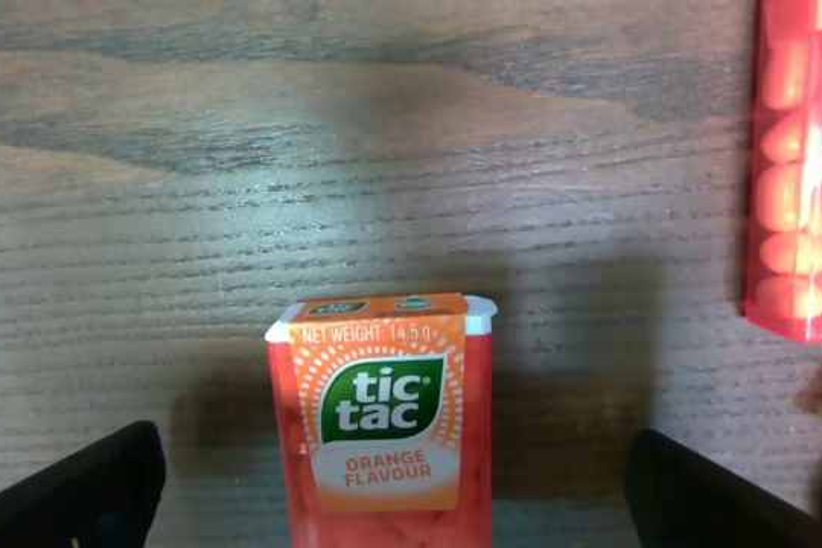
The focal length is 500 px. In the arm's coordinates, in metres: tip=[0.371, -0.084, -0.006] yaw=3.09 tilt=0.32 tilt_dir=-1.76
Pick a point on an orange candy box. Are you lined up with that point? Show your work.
Orange candy box: at (379, 358)
Where the gripper would land: (384, 457)
Gap right in the image ≈ 0.000 m
Gap up in the image ≈ 0.024 m
Image right, in the arm's axes = (cos(yaw), sin(yaw)) = (cos(3.09), sin(3.09)) = (-0.999, 0.052)
Image up, in the arm's axes = (-sin(yaw), cos(yaw)) = (-0.052, -0.999)
Move = gap right · image right + gap up · image up = 0.000 · (-0.999, 0.052) + 0.024 · (-0.052, -0.999) = (-0.001, -0.024) m
New position = tip + move = (0.371, -0.084) + (-0.001, -0.024) = (0.370, -0.108) m
Length of the move = √((-0.001)² + (-0.024)²) = 0.024 m
Lined up (within 0.02 m)? 0.024 ≥ 0.02, so no
